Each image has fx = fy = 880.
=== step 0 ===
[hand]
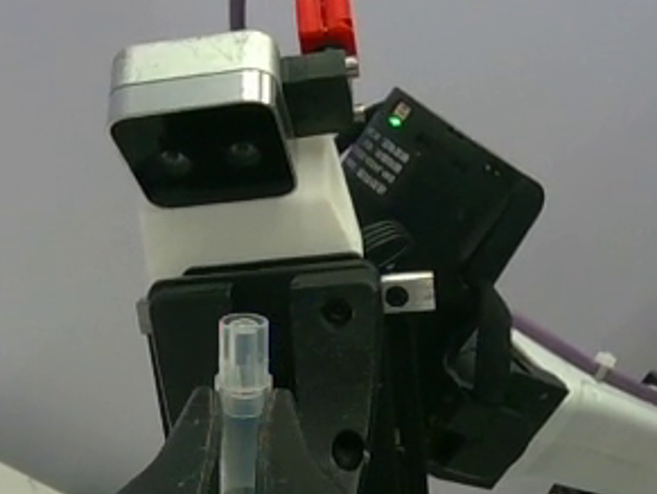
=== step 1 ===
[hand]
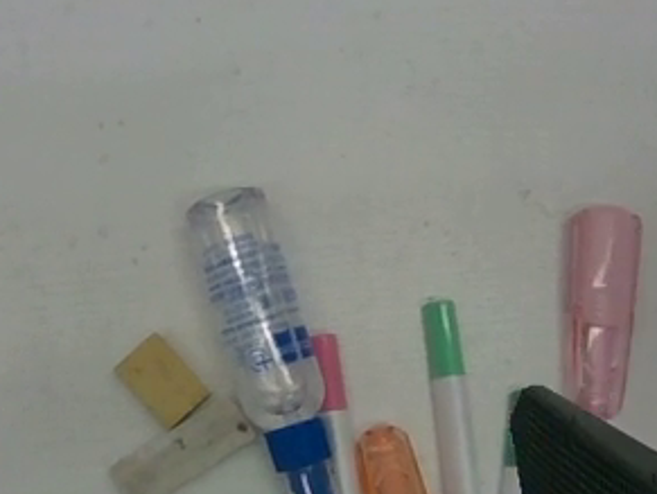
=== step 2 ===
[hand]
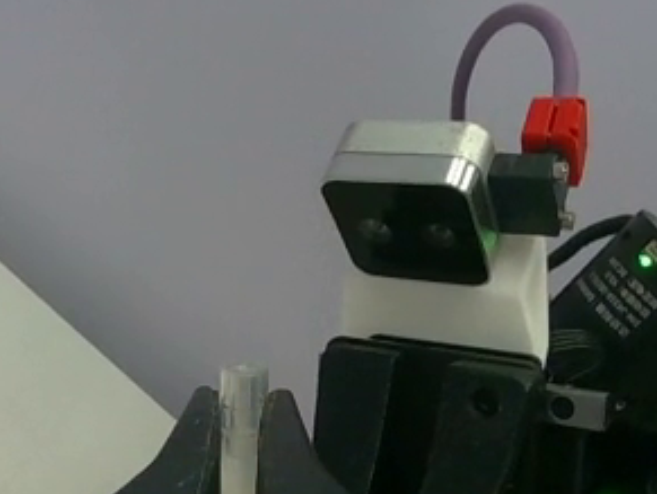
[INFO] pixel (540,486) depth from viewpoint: 9 inches
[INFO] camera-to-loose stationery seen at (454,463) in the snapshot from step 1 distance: 13 inches
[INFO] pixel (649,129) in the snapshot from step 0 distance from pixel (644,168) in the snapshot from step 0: 1 inch
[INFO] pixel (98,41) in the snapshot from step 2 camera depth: 29 inches
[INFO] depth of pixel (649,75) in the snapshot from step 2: 26 inches
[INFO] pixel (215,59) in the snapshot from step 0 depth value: 8 inches
